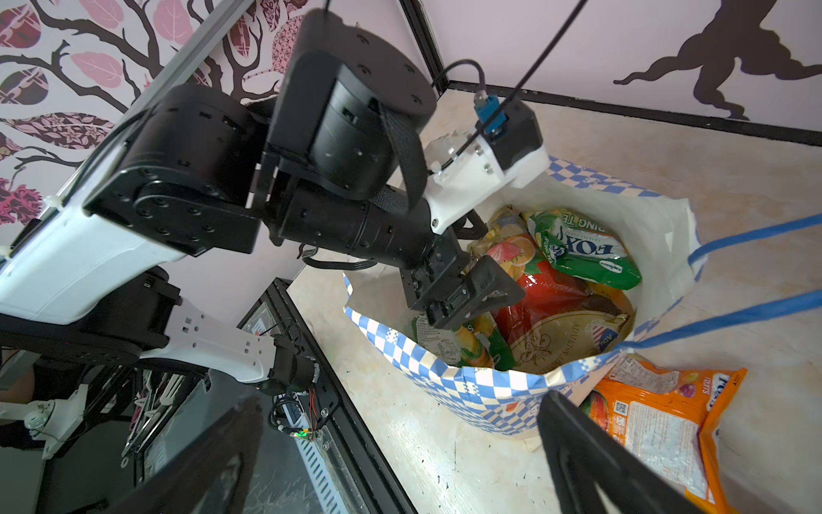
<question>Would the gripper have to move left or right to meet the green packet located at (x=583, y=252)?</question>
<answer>right</answer>
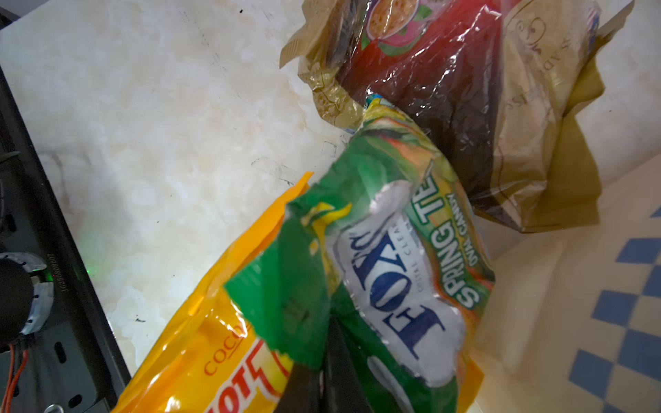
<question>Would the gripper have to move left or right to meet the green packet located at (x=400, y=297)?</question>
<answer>right</answer>
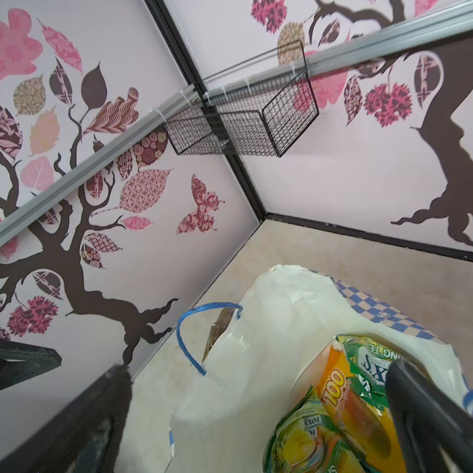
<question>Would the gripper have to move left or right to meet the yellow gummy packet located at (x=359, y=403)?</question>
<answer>right</answer>
